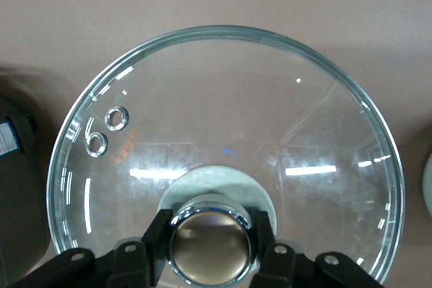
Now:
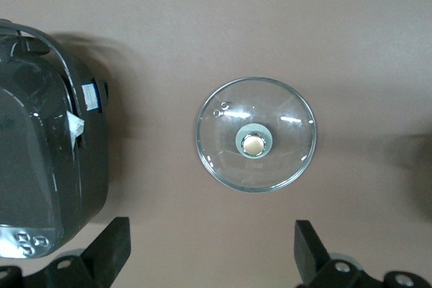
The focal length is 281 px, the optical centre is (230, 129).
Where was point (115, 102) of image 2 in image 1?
[48, 135]
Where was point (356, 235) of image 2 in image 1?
hidden
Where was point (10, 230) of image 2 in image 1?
out of view
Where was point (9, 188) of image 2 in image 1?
out of view
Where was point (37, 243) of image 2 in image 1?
out of view
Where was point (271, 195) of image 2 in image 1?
hidden
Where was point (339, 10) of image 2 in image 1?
[285, 12]
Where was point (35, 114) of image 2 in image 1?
out of view
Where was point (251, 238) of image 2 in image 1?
hidden
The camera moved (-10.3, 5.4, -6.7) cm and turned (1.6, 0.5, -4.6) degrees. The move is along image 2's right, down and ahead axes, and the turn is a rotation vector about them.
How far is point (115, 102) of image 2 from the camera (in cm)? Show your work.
Same point in image 1: (48, 135)
Lens distortion: small
Corrected for the turn = (48, 135) rotated by (-1.6, -0.5, 4.6) degrees = (44, 128)
Parallax in x = 44 − 115 = -71 px
Pixels from centre = 44 − 230 = -186 px
Depth = (focal length × move right − pixels from centre × move ahead) / parallax = (281 × (-10.3) − (-186) × (-6.7)) / (-71) = (-2894.3 − 1246.2) / (-71) = -4140.5 / (-71) = 58.3 cm
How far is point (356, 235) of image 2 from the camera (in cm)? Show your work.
Same point in image 1: hidden, so can't triangulate
Depth ≈ 60.2 cm
